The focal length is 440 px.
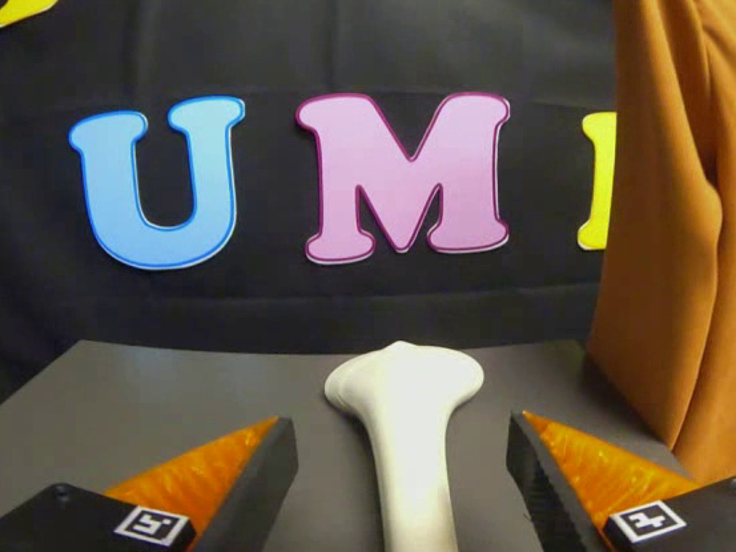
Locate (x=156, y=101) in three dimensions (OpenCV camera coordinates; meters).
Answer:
(-0.366, -0.325, 0.620)

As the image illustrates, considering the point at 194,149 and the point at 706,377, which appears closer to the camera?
the point at 706,377

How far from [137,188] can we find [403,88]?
19.62 inches

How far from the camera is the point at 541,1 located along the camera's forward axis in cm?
63.2

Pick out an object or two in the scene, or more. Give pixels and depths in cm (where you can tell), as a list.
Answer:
- white garment steamer (417,463)
- grey table (101,407): 29.8 cm

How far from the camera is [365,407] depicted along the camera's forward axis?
26.0 centimetres

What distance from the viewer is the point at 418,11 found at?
624mm

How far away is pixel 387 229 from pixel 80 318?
63.9 cm

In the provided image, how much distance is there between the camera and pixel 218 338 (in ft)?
2.537

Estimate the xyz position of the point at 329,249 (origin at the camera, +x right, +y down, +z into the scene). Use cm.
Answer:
(-6.7, -5.1, 74.3)

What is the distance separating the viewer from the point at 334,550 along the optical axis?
18.3 cm

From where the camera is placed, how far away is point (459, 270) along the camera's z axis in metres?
0.783

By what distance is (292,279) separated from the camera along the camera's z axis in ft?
2.472

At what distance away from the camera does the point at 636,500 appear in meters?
0.079

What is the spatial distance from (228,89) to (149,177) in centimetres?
21.5

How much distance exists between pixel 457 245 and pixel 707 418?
0.587 m

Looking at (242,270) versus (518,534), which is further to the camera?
(242,270)

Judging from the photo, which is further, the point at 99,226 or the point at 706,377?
the point at 99,226
